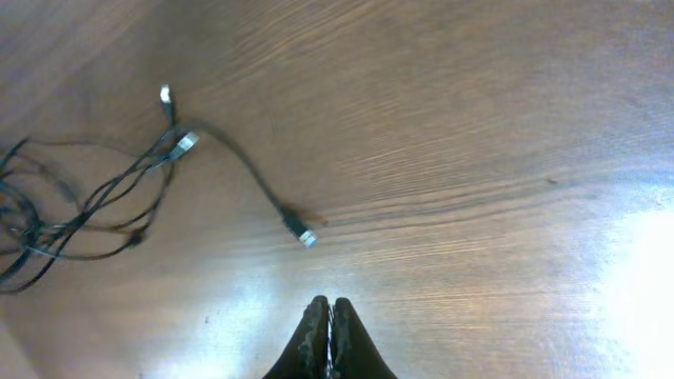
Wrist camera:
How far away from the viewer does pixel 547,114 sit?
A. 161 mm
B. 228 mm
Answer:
B.
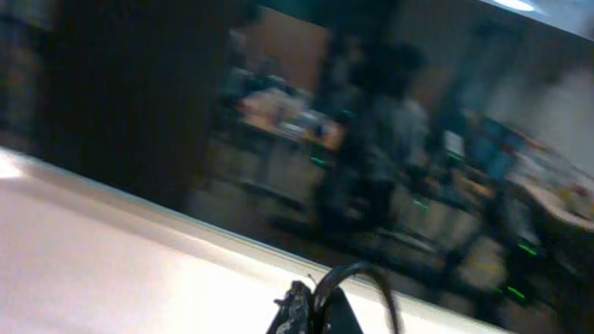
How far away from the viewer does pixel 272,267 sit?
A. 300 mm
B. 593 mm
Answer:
B.
